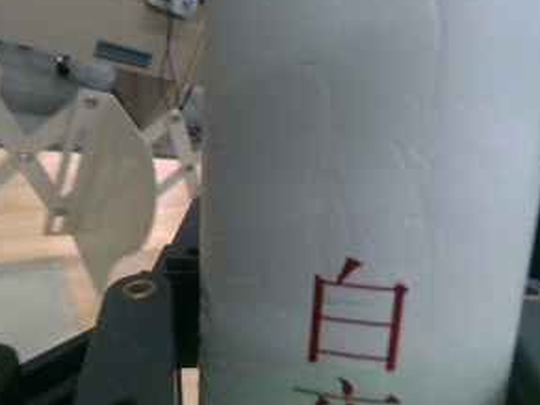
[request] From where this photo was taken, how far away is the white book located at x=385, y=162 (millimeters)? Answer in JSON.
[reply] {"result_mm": 52}
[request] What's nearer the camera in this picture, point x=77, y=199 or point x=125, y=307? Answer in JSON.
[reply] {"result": "point x=125, y=307"}
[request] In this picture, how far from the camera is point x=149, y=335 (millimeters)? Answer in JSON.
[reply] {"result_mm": 64}
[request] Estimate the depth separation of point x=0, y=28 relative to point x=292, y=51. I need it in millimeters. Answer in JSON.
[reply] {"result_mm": 1154}
